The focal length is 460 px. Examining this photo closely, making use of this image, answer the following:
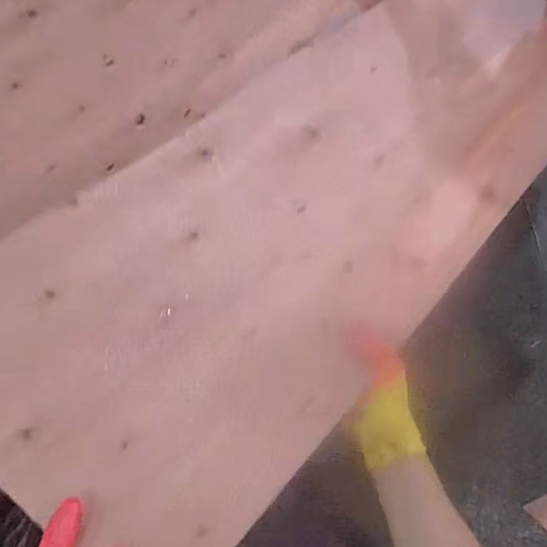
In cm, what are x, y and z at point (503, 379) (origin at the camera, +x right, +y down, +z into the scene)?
(73.5, 34.0, 132.4)

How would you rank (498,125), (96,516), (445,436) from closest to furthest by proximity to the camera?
(96,516)
(498,125)
(445,436)

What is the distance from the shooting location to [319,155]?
689 mm

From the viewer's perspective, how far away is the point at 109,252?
58.2 centimetres

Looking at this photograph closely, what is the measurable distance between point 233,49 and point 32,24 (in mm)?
318

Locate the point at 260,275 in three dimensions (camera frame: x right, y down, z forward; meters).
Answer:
(-0.011, 0.008, 0.587)

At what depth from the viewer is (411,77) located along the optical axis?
773 mm

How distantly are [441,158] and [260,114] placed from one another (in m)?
0.284

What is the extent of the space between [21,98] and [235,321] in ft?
1.828

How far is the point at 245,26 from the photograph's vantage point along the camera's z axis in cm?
85.9

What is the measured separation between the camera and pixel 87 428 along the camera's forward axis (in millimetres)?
467

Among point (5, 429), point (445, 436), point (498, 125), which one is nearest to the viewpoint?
point (5, 429)

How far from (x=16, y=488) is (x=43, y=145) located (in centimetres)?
56.4

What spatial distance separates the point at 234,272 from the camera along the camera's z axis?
22.94 inches

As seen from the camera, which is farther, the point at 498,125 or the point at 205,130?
the point at 498,125

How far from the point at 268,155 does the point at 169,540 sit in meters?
0.494

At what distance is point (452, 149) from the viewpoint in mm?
727

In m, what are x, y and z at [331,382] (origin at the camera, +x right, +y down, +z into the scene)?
(0.067, 0.124, 0.495)

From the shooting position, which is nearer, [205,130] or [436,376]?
[205,130]

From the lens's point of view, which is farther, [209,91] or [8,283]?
[209,91]

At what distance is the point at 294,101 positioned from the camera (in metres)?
0.716

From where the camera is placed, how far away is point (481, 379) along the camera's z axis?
52.62 inches

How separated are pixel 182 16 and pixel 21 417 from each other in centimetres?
70.0
